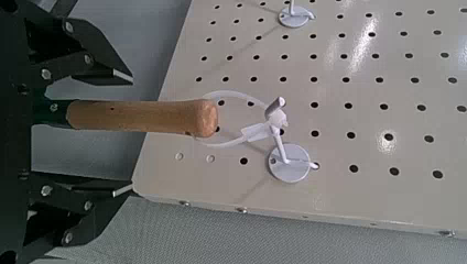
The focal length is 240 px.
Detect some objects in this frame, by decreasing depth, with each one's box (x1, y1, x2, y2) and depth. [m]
1. white metal hook: [279, 0, 315, 28]; 0.266 m
2. beige metal pegboard: [133, 0, 467, 238]; 0.211 m

